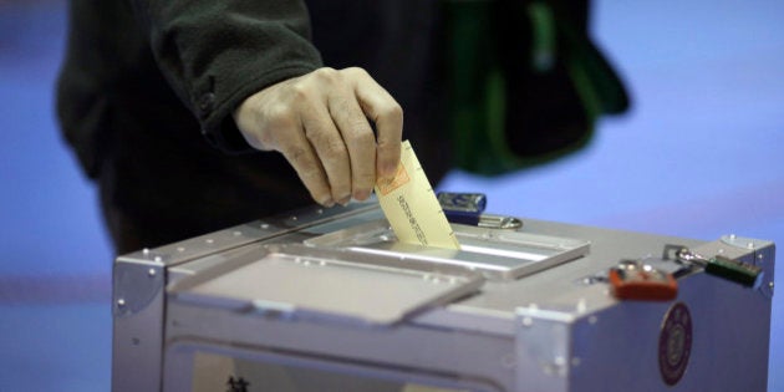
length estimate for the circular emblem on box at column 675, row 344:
0.05m.
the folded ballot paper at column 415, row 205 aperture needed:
0.04m.
